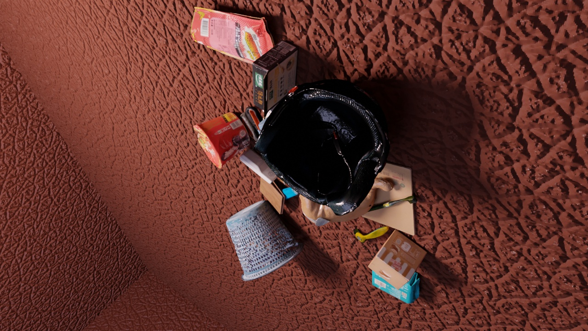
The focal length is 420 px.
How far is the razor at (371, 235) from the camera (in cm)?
109.1
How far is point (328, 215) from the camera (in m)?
0.955
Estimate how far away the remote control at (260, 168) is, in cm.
122.0
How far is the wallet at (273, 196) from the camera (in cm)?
127.7
